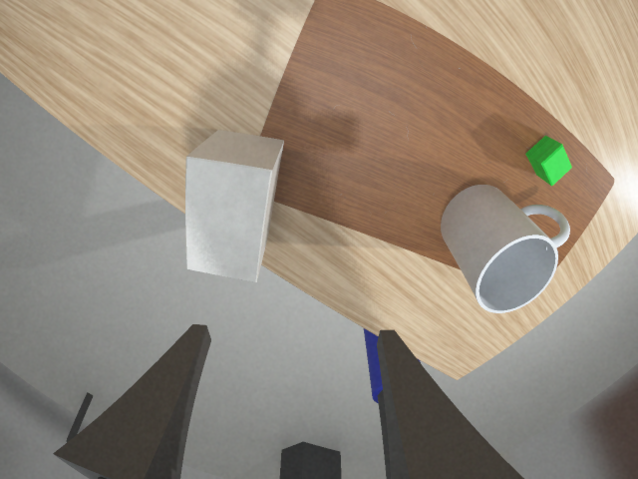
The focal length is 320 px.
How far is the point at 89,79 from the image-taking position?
225 millimetres

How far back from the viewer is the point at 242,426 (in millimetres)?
2366

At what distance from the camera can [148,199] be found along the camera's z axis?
1227 mm

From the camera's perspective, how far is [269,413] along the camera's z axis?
2.200m

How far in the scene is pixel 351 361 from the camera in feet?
5.922

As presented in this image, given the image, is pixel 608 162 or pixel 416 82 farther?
pixel 608 162

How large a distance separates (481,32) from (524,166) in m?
0.142

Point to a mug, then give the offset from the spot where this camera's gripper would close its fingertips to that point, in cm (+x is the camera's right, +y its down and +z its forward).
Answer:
(490, 232), offset (14.9, -4.3, 11.5)

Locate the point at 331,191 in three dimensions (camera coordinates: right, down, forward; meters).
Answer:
(0.012, -0.045, 0.295)

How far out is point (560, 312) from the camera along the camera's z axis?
1650 mm

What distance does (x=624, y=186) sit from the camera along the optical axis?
0.279 meters

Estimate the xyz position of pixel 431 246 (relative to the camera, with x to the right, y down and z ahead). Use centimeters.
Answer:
(12.1, 0.8, 32.9)

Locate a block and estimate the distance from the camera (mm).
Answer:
(230, 203), 214 mm

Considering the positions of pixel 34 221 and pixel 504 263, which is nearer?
pixel 504 263

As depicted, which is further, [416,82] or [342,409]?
[342,409]

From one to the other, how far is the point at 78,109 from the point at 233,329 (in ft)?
5.126

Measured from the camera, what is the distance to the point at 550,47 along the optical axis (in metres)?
0.207

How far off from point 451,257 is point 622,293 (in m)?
2.526

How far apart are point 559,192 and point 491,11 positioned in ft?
0.694
